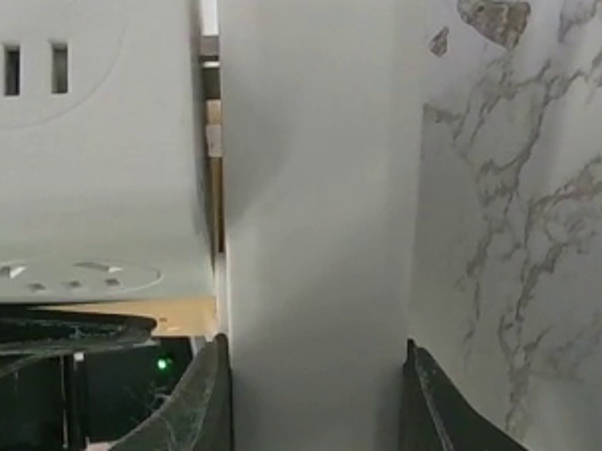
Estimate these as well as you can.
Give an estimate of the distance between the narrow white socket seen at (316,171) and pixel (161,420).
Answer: roughly 0.040 m
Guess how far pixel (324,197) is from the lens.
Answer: roughly 0.113 m
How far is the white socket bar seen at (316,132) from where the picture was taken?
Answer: roughly 0.109 m
